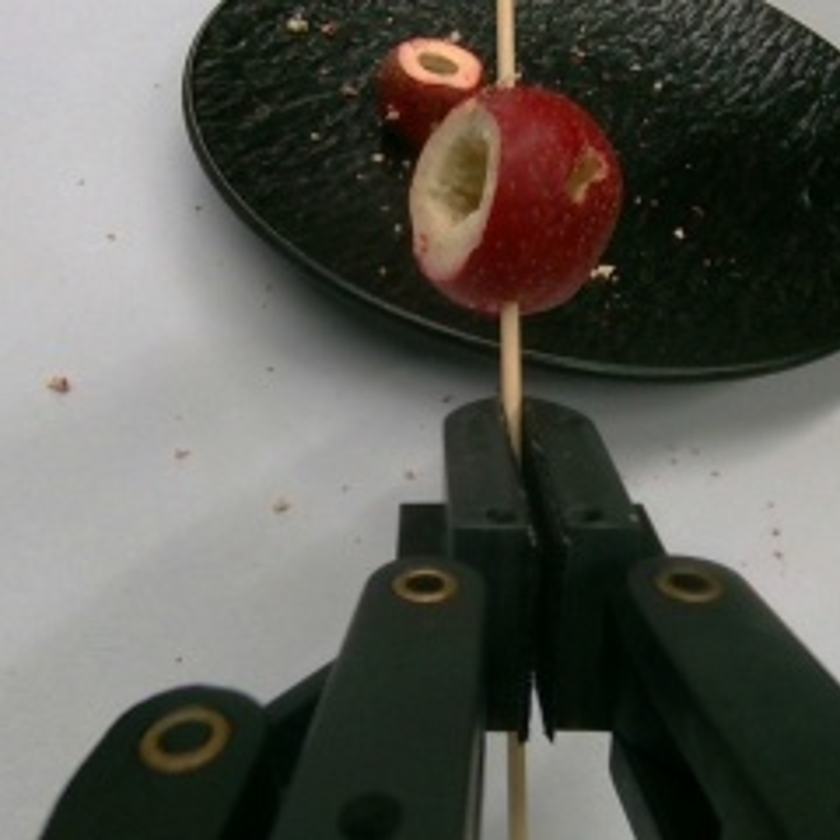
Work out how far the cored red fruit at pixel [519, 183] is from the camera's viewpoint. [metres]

0.08 m

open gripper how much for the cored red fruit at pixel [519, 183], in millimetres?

26 mm

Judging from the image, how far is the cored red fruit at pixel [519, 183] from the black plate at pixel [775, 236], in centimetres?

15 cm

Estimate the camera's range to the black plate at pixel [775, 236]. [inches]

8 in

